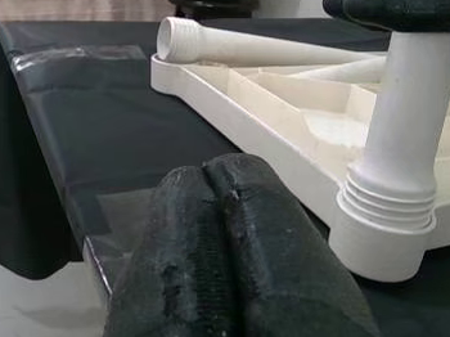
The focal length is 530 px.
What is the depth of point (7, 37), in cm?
76.4
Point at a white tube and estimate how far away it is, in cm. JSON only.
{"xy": [185, 41], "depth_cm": 55.1}
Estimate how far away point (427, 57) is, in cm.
25.9
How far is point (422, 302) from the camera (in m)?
0.299
